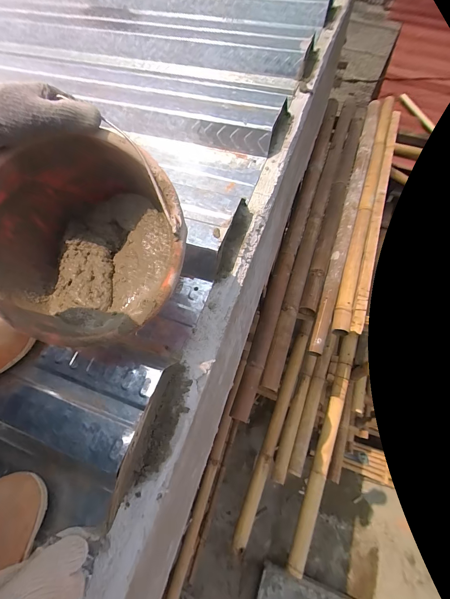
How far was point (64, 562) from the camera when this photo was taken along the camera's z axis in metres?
0.23

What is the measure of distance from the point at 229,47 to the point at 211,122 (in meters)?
0.32

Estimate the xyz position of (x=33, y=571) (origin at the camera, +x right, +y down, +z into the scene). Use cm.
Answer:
(-15.1, 21.4, 22.2)

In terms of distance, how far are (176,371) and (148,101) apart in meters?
0.64

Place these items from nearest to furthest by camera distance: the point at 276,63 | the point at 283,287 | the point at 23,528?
1. the point at 23,528
2. the point at 276,63
3. the point at 283,287

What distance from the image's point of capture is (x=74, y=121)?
0.29 m

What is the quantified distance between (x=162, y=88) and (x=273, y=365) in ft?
2.68

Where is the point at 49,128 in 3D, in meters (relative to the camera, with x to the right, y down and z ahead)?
(-0.184, -0.179, 0.295)

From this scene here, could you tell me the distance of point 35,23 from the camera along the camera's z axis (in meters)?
0.87

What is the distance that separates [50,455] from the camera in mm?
379

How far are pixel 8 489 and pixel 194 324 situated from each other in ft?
0.97

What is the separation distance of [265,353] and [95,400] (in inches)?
25.82

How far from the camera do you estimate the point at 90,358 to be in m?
0.38

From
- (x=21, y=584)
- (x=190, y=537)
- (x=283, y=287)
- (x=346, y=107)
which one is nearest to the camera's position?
(x=21, y=584)

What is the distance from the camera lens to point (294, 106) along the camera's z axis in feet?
2.29

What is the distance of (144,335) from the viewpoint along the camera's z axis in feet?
1.48

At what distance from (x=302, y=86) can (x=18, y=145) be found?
0.70 meters

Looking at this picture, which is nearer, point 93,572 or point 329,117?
point 93,572

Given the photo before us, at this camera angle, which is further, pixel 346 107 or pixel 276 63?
pixel 346 107

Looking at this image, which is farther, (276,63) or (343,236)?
(343,236)

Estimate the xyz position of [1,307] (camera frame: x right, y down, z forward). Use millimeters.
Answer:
(-254, 9, 321)

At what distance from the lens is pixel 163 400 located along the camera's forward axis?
0.40 m

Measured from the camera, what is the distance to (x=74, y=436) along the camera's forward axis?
1.097 feet
